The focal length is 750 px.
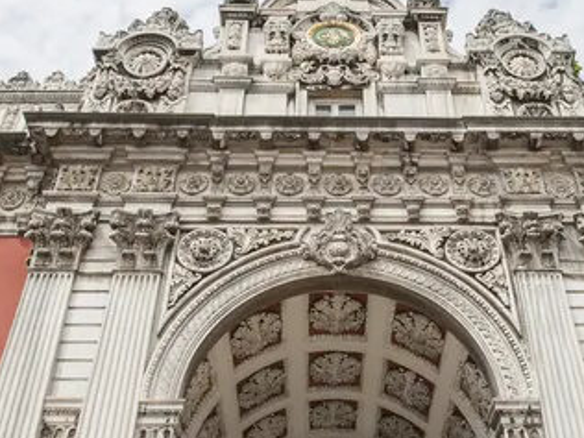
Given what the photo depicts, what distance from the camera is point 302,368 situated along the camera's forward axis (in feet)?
50.9

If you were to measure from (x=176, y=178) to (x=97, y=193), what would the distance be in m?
1.46

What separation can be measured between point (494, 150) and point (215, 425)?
763 cm

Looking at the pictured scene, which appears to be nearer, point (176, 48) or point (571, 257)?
point (571, 257)

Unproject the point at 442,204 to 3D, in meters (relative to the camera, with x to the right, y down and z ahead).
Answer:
(2.79, -0.27, 13.74)

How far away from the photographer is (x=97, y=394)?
38.3ft

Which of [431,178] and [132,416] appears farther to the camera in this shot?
[431,178]

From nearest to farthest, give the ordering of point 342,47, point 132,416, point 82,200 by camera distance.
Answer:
point 132,416
point 82,200
point 342,47

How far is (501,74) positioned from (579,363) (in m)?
6.59

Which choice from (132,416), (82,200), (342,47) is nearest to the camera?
(132,416)

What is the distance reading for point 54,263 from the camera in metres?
13.2

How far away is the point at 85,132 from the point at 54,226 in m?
2.00

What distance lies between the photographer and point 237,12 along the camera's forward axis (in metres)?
17.1

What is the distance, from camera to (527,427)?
11.3 m

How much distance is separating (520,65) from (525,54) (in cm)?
41

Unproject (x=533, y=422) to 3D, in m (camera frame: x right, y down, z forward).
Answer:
(3.69, 3.11, 11.30)

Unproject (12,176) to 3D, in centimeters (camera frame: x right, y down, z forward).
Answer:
(-540, -82, 1483)

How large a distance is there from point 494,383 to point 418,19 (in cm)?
887

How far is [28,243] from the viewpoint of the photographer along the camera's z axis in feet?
46.1

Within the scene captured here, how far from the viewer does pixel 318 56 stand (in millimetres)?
16227

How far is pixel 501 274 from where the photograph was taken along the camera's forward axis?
12.9 meters

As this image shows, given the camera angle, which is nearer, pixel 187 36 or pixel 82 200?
pixel 82 200

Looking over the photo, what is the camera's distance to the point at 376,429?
17087 mm
